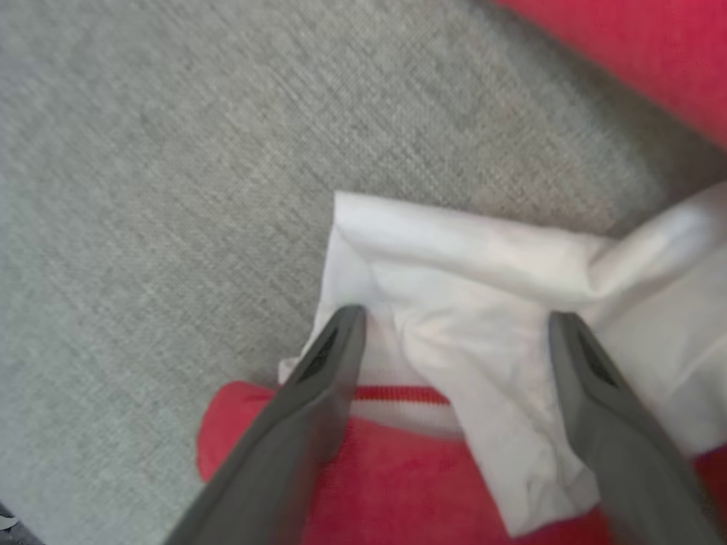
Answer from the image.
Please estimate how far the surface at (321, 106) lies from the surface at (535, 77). around 46 mm
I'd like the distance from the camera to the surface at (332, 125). around 105 mm
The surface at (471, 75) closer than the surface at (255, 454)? no
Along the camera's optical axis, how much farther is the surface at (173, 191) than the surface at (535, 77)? around 24 mm
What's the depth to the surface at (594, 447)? around 75 mm
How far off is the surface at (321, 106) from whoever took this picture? around 105 mm
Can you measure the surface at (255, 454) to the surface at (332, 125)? around 69 mm
